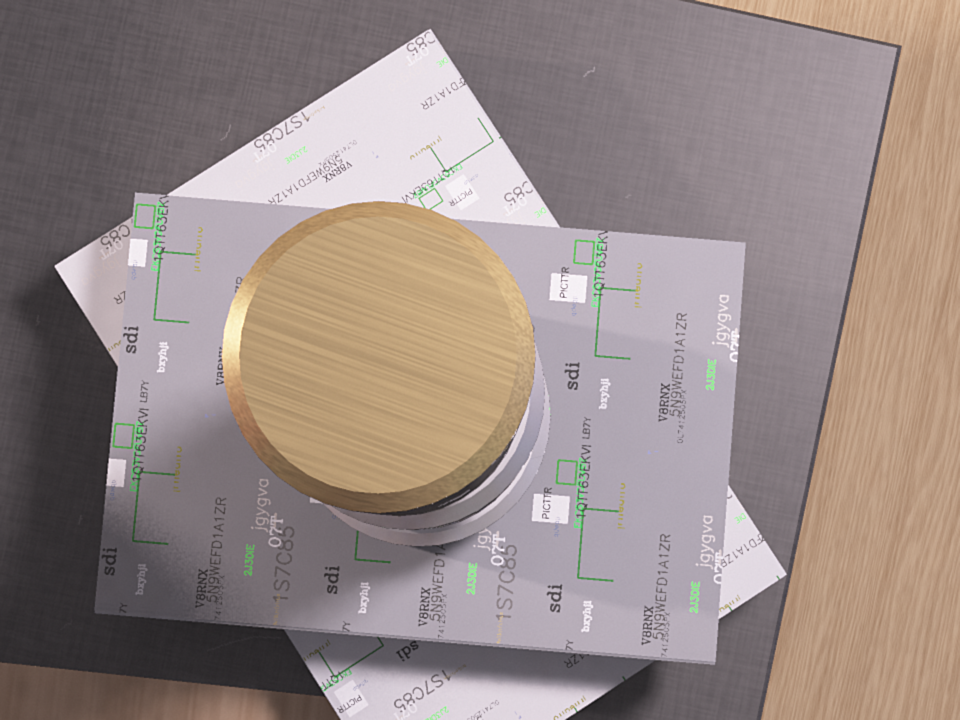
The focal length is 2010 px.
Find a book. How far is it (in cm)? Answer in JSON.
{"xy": [514, 582], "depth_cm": 68.2}
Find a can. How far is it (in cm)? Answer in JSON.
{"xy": [379, 358], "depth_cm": 42.0}
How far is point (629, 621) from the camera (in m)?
0.681
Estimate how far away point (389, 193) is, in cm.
72.1
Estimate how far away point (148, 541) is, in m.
0.683
